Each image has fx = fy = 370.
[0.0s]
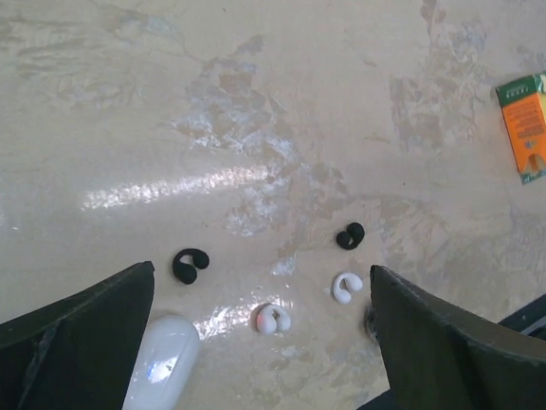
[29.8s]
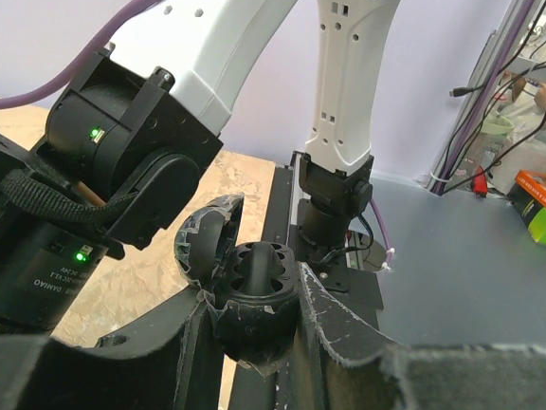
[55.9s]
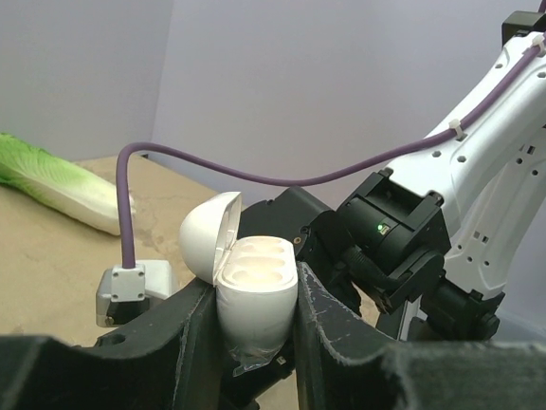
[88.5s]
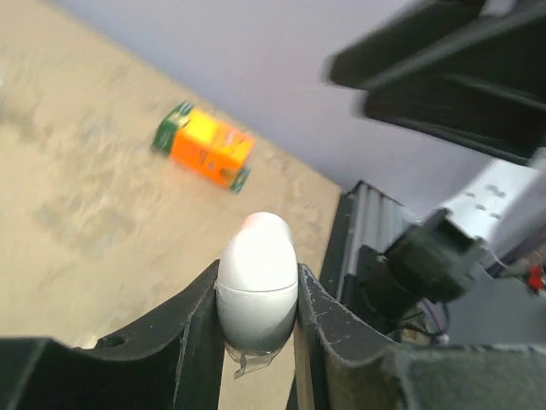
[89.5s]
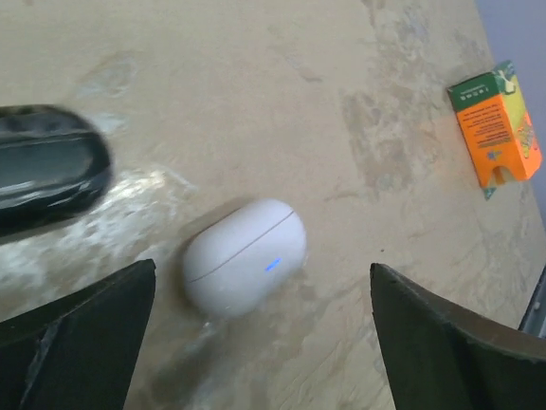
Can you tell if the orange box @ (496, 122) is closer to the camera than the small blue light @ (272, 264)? No
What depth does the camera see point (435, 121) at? About 0.354 m
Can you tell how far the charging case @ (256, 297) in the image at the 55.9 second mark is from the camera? About 0.099 m
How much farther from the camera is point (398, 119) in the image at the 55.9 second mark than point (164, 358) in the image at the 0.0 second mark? 0.494 m
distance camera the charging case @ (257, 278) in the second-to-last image About 0.108 m
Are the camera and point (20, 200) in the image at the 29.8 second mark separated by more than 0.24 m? No
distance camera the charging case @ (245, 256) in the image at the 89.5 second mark About 0.159 m
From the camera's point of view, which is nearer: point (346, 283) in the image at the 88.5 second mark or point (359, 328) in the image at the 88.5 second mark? Point (359, 328) in the image at the 88.5 second mark
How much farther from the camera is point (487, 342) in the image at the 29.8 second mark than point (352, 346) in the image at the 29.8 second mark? About 0.362 m
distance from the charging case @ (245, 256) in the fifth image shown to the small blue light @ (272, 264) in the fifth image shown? About 0.015 m
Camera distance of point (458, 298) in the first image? About 0.396 m
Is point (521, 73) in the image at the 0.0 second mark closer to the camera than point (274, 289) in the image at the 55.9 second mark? No
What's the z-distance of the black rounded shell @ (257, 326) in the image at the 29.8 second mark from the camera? About 0.096 m
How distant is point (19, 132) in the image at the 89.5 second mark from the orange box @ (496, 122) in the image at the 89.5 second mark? About 0.396 m
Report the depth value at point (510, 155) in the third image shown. About 0.284 m
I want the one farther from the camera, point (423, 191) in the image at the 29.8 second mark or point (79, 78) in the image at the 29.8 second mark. Point (423, 191) in the image at the 29.8 second mark
